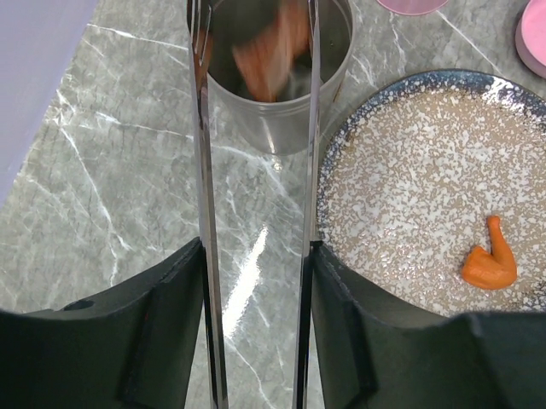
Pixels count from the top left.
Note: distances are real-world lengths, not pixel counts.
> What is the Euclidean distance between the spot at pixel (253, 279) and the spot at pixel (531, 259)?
Approximately 28.5 cm
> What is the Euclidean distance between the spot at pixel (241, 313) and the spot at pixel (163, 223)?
Approximately 13.2 cm
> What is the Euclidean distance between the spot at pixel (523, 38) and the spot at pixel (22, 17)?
Approximately 50.1 cm
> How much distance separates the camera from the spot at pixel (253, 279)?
Approximately 36.2 cm
